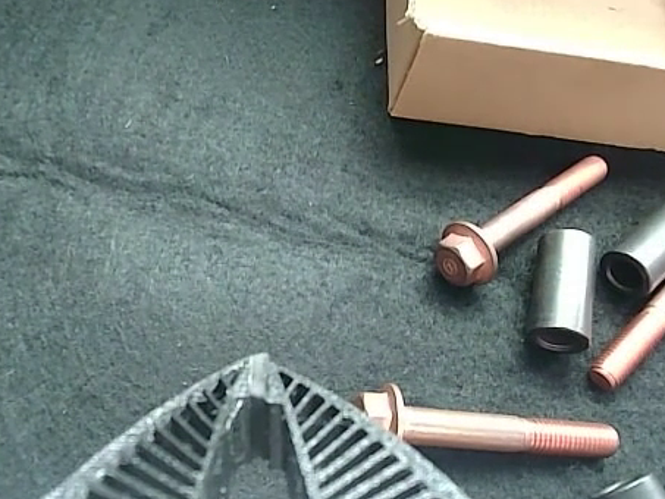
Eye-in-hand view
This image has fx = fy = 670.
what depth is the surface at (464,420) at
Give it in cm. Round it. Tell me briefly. From the viewpoint of this photo, the surface at (464,420) is 17cm away.
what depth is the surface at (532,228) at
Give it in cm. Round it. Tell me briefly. From the viewpoint of this photo, the surface at (532,228) is 20cm away.
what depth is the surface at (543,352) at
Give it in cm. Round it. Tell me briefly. From the viewpoint of this photo, the surface at (543,352) is 19cm away.
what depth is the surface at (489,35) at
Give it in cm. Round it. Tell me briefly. From the viewpoint of this photo, the surface at (489,35) is 19cm away.
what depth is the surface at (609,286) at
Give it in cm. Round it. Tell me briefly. From the viewpoint of this photo, the surface at (609,286) is 20cm away.
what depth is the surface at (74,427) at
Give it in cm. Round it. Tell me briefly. From the viewpoint of this photo, the surface at (74,427) is 15cm away.
